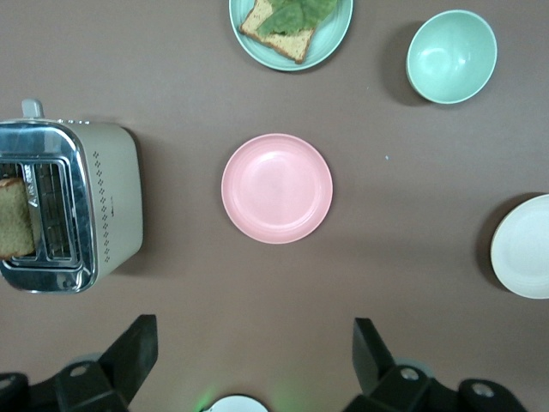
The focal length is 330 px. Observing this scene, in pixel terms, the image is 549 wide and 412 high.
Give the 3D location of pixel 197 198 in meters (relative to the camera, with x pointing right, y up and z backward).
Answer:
(-0.150, 0.021, -0.630)

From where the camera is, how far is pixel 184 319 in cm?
68.4

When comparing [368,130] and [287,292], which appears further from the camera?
[287,292]

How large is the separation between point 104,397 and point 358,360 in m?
0.097

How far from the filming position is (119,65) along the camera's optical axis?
585 mm

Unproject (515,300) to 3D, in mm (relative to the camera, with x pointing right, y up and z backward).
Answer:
(462, -176, -637)

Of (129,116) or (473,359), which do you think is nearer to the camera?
(129,116)

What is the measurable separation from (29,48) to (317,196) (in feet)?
1.895

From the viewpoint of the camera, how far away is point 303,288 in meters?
0.657

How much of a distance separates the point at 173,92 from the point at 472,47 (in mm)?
504

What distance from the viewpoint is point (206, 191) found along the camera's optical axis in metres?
0.627

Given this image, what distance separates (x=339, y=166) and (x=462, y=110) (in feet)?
0.761

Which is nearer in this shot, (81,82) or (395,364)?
(395,364)

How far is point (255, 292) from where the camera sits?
2.177 ft

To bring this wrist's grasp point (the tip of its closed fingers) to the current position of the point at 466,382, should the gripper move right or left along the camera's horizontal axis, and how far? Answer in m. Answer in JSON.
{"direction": "right", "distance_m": 0.070}

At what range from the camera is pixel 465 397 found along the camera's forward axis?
9.6 cm

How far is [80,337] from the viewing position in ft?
2.311

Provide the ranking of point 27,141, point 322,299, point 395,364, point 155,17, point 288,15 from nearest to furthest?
1. point 395,364
2. point 27,141
3. point 288,15
4. point 155,17
5. point 322,299

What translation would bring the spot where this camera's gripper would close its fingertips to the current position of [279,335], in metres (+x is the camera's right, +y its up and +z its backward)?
(0.015, -0.195, -0.517)

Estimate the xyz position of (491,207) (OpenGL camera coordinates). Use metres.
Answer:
(0.392, 0.004, -0.602)

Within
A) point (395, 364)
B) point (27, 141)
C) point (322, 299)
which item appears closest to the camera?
point (395, 364)

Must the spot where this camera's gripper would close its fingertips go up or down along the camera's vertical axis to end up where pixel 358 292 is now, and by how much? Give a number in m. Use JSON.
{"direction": "down", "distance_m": 0.100}

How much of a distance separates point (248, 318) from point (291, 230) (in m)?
0.208

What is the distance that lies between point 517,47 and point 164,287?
76.9 centimetres

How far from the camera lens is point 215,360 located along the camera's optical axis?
0.701 meters

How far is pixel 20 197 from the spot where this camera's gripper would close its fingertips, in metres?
0.457

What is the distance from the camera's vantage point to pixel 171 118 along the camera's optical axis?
600mm
